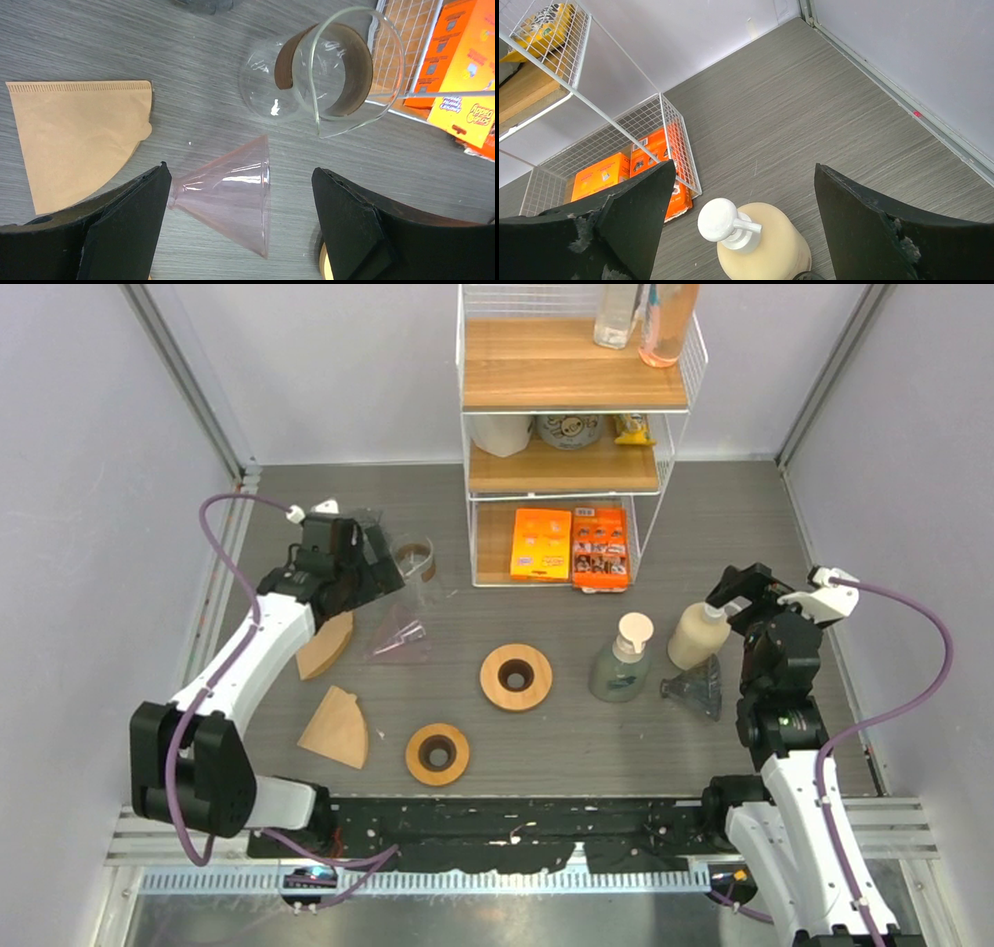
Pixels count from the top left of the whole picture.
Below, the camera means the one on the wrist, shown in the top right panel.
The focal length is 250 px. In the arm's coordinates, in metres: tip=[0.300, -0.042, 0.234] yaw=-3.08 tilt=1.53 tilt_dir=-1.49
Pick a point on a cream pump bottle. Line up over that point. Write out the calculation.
Cream pump bottle: at (764, 248)
Going straight down, the gripper lands at: (791, 226)
Offset right in the picture ≈ -0.019 m
Offset up in the picture ≈ -0.022 m
Picture right, in the arm's axes = (cos(yaw), sin(yaw)) = (cos(-3.08), sin(-3.08)) = (-0.998, -0.062)
Picture up, in the arm's axes = (-sin(yaw), cos(yaw)) = (0.062, -0.998)
Move = offset right × picture right + offset up × picture up = -0.019 × (-0.998, -0.062) + (-0.022) × (0.062, -0.998) = (0.018, 0.023) m
Goal = tip + move = (0.300, -0.042) + (0.018, 0.023) = (0.318, -0.019) m
Length of the move = √(0.018² + 0.023²) = 0.029 m
Already lined up (within 0.02 m)? 0.029 ≥ 0.02, so no
